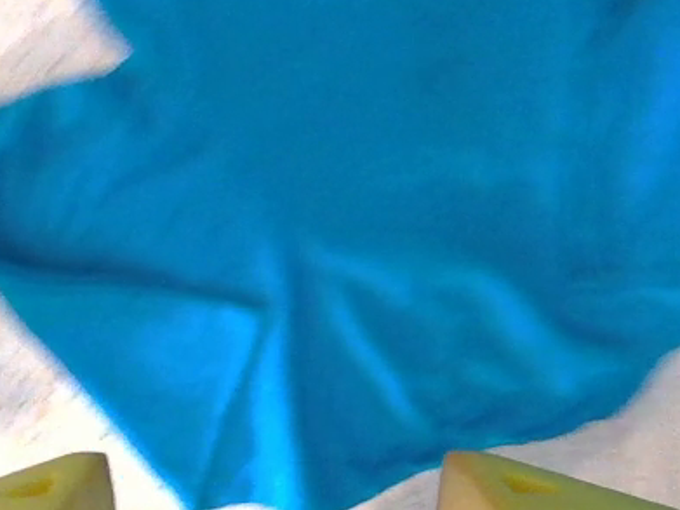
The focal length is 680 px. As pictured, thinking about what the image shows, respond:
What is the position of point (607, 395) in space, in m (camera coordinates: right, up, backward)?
(0.134, -0.071, -0.362)

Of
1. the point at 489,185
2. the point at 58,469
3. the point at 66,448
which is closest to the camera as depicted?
the point at 58,469

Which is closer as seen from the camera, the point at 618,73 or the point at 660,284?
the point at 618,73

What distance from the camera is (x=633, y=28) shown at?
31.4cm

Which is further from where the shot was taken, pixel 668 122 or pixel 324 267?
pixel 668 122

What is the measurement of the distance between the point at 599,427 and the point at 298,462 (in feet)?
0.568

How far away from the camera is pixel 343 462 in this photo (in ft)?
0.981

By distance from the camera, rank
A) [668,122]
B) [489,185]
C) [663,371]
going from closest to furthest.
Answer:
[489,185] < [668,122] < [663,371]

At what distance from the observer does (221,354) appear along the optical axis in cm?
26.2

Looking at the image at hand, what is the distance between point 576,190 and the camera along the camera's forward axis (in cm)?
32.1

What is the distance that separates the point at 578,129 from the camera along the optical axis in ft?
1.030

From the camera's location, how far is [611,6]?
0.306m

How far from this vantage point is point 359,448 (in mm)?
301

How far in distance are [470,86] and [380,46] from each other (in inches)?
1.78

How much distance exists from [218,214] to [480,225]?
11.7 cm

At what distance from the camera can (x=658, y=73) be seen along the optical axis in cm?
32.5

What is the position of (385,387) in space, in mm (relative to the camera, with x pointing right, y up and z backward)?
(19, -57, -299)

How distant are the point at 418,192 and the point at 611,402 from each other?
0.167m

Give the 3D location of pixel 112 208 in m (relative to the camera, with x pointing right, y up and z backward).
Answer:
(-0.081, 0.017, -0.234)

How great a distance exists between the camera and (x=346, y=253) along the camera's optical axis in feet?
0.907

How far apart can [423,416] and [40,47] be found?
21.8 centimetres

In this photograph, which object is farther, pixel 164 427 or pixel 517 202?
pixel 517 202

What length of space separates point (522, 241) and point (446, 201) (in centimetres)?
4.6
